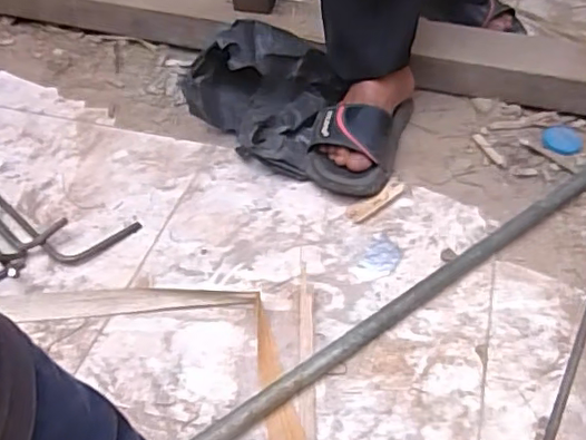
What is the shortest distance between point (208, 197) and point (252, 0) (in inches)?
16.06

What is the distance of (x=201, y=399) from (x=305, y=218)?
0.869 ft

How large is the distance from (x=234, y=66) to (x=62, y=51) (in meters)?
0.418

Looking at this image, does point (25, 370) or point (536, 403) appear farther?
point (536, 403)

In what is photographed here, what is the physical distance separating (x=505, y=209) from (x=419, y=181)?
120 mm

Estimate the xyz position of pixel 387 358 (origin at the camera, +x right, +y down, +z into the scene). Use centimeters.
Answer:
(9.8, 14.3, 66.4)

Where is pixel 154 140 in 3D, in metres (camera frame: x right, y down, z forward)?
(-0.197, -0.113, 0.936)

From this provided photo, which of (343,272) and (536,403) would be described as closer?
(536,403)

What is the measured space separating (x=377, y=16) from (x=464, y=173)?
0.803 feet

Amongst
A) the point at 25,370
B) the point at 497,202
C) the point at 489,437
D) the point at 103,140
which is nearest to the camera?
the point at 25,370

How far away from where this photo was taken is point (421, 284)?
0.709 m

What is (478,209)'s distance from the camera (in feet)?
2.668

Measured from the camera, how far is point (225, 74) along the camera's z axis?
0.896 m

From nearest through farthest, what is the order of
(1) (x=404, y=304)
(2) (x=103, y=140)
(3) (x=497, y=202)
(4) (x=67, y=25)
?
(1) (x=404, y=304) < (3) (x=497, y=202) < (2) (x=103, y=140) < (4) (x=67, y=25)

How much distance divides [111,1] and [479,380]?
85.2cm

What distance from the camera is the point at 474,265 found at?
0.733m

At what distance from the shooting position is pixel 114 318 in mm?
715

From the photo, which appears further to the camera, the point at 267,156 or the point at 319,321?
the point at 267,156

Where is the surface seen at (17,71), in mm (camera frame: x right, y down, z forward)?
(-454, -246, 1098)

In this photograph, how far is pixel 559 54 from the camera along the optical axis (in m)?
0.961

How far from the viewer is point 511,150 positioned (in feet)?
2.980

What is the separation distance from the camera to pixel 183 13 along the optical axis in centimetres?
107.3

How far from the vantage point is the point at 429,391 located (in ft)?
2.086
